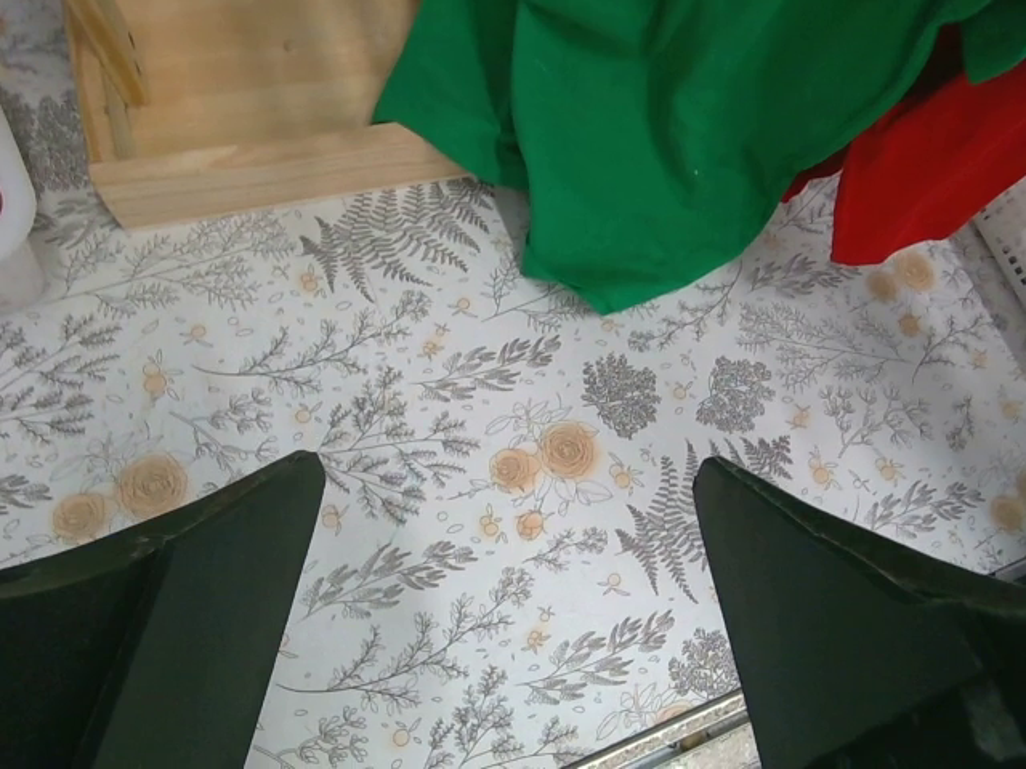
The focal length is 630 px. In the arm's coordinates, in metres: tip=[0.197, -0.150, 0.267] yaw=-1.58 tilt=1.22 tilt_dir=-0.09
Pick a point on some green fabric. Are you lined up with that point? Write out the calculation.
Green fabric: at (664, 120)
Spot straight below the gripper: (424, 556)
Error right in the image ≈ 0.152 m
Error up in the image ≈ 0.300 m
Image right, in the arm's axes = (cos(yaw), sin(yaw)) = (cos(-1.58), sin(-1.58)) = (-0.009, -1.000)
Image up, in the arm's axes = (-sin(yaw), cos(yaw)) = (1.000, -0.009)
Move = error right · image right + error up · image up = 0.152 · (-0.009, -1.000) + 0.300 · (1.000, -0.009) = (0.299, -0.155) m
New position = tip + move = (0.197, -0.150) + (0.299, -0.155) = (0.496, -0.305) m
Distance to move = √(0.299² + (-0.155)²) = 0.337 m
Lined up (within 0.02 m)? 0.337 ≥ 0.02, so no
